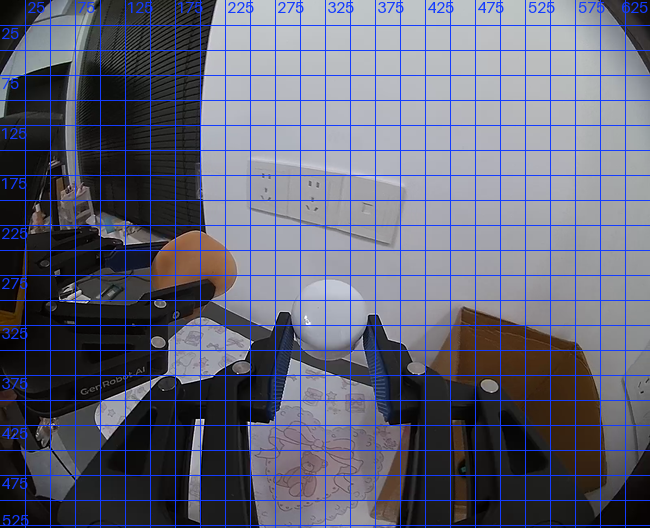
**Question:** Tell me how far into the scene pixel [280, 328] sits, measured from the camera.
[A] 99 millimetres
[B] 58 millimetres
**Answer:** [A]

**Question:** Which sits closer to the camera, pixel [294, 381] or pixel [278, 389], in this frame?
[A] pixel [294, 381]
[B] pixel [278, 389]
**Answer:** [B]

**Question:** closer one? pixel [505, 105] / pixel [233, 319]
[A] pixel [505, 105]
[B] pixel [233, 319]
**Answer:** [A]

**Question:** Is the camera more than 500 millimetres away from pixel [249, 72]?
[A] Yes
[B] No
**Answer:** [B]

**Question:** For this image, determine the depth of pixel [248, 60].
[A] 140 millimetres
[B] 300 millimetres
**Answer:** [B]

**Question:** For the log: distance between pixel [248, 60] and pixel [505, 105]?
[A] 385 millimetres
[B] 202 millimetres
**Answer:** [A]

